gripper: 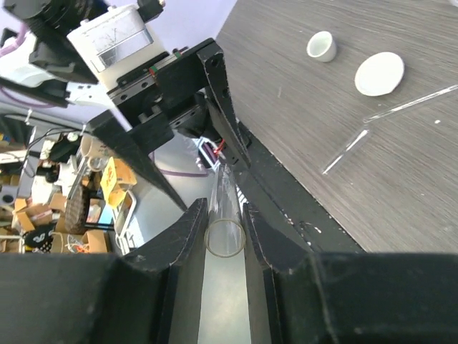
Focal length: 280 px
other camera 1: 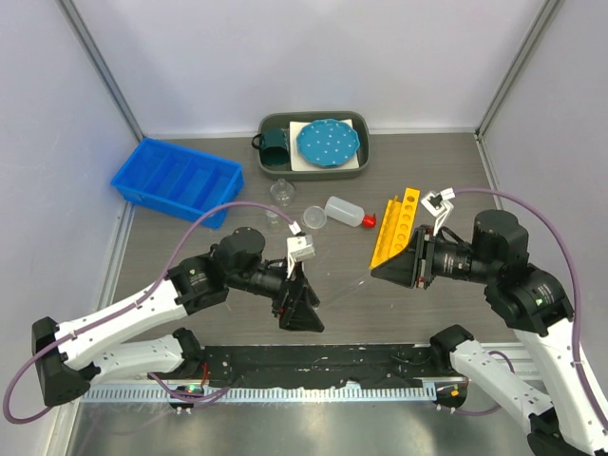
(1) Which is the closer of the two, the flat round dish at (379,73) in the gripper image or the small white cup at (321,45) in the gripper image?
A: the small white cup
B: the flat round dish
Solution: B
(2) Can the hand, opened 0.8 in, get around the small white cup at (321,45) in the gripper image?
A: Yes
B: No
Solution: B
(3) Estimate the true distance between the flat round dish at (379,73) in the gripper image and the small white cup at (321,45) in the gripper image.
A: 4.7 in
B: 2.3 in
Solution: A
